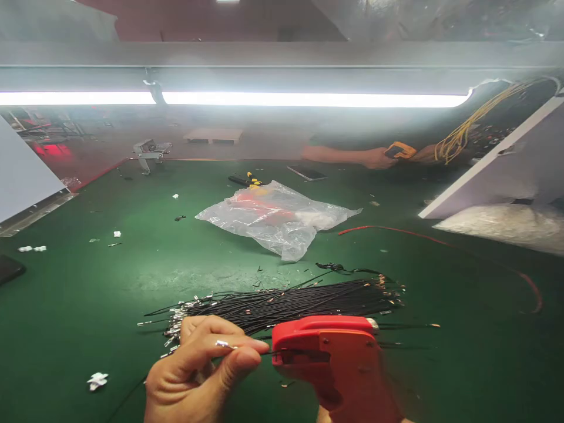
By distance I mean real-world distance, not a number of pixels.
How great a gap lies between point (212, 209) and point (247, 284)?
210 millimetres

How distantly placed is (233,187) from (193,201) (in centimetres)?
15.0

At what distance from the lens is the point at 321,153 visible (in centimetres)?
86.1

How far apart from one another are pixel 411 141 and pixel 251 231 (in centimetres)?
77.2

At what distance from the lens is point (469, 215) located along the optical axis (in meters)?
0.512

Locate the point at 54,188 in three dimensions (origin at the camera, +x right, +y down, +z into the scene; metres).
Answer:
(-0.627, -0.084, 0.387)

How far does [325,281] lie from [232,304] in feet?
0.525

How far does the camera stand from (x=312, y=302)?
286 millimetres

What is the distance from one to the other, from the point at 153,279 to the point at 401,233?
0.520m

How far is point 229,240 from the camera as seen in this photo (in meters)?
0.381

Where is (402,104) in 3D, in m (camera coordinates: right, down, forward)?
(0.121, -0.149, 0.225)

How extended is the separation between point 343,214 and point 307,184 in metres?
0.270

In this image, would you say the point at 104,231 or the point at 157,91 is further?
the point at 104,231

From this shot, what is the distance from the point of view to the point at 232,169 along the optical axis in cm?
71.0

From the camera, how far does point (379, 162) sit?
754 mm

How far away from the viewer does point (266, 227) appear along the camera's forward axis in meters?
0.364

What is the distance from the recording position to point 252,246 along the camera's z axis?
37.8cm

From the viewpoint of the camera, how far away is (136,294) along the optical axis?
0.245m

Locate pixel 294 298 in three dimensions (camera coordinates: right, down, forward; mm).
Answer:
(14, 171, 285)
